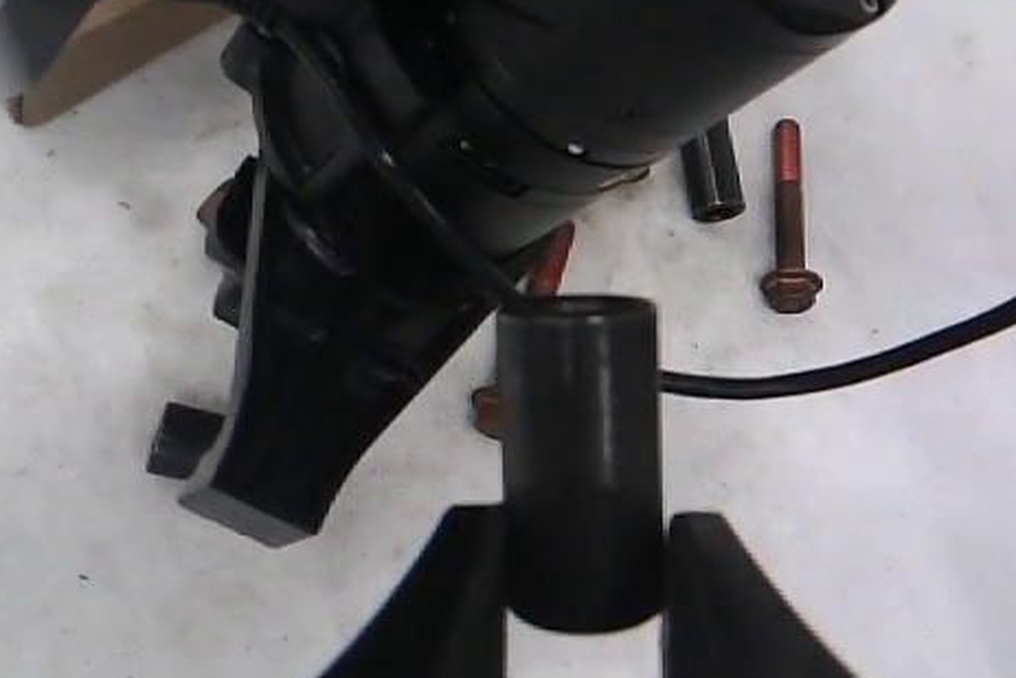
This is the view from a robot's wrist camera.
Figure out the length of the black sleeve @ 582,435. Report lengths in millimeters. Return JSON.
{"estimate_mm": 35}

